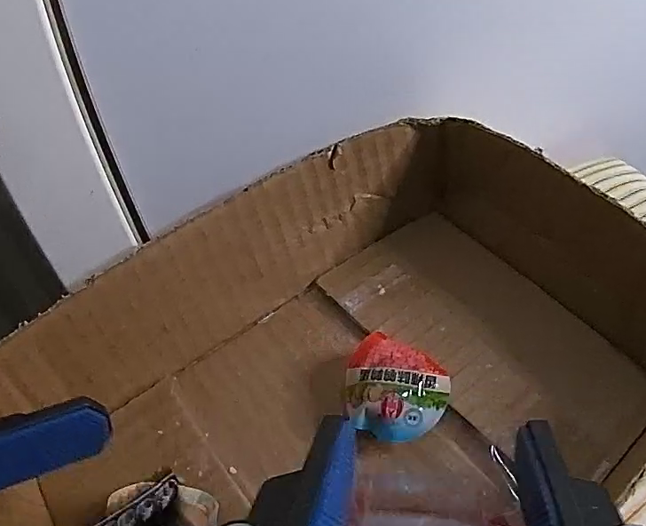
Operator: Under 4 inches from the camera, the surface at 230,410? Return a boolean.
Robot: False
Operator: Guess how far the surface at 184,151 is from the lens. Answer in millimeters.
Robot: 212
